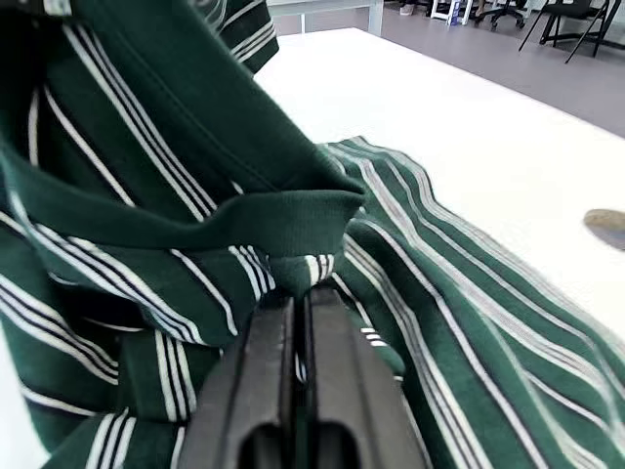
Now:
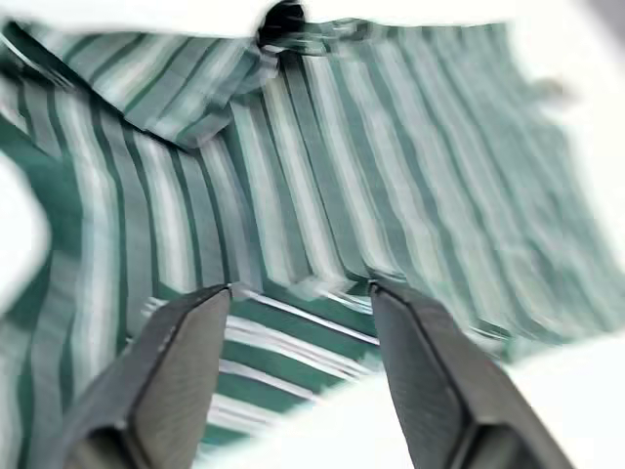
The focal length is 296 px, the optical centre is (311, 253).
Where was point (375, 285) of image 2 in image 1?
on the gripper
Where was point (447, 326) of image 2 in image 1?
on the gripper
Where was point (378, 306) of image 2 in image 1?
on the gripper
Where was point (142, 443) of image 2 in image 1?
on the gripper
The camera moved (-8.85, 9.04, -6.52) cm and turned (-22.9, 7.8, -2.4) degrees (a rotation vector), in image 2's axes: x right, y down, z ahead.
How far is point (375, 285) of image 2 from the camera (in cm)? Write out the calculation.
Same point in image 1: it moves with the camera, so can't triangulate
Estimated depth ≈ 9.2 cm
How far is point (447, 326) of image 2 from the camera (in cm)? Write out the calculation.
Same point in image 1: it moves with the camera, so can't triangulate
Estimated depth ≈ 6.6 cm
